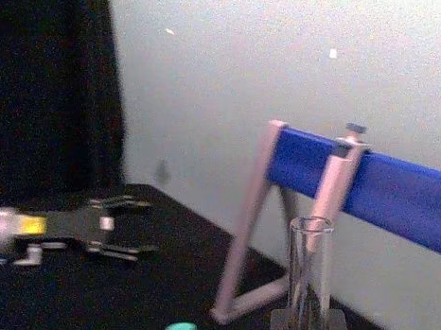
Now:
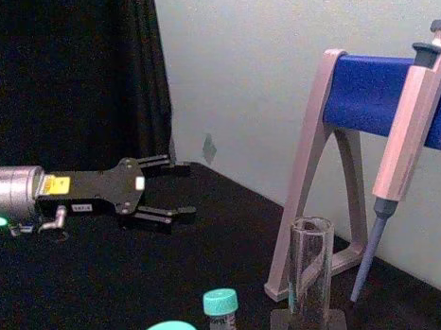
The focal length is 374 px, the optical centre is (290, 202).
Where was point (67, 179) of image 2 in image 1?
[42, 219]
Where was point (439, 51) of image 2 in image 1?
[353, 147]
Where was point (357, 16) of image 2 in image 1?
[299, 85]
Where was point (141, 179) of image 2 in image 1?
[108, 219]
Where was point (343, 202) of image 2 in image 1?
[283, 235]
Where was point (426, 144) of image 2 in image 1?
[343, 210]
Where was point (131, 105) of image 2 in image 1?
[83, 125]
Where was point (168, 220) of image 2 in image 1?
[133, 258]
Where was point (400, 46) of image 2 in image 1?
[332, 116]
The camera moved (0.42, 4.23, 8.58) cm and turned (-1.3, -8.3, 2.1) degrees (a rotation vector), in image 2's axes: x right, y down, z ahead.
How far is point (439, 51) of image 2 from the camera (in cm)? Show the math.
Match in image 1: (353, 147)
Lens distortion: small
Without the rotation = (353, 147) rotated by (1.3, 8.3, -2.1) degrees = (409, 133)
Parallax in y = 133 − 51 = 82 px
Pixels from centre = 133 − 202 = -69 px
Depth = (focal length × move down − pixels from centre × move ahead) / parallax = (374 × 4.23 − (-69) × 8.58) / 82 = (1582.02 − (-592.02)) / 82 = 2174.04 / 82 = 26.5 cm
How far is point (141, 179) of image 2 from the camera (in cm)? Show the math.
Match in image 1: (108, 219)
Lens distortion: small
Without the rotation = (108, 219) rotated by (1.3, 8.3, -2.1) degrees = (172, 215)
Parallax in y = 215 − 179 = 36 px
Pixels from centre = 215 − 202 = 13 px
Depth = (focal length × move down − pixels from centre × move ahead) / parallax = (374 × 4.23 − 13 × 8.58) / 36 = (1582.02 − 111.54) / 36 = 1470.48 / 36 = 40.8 cm
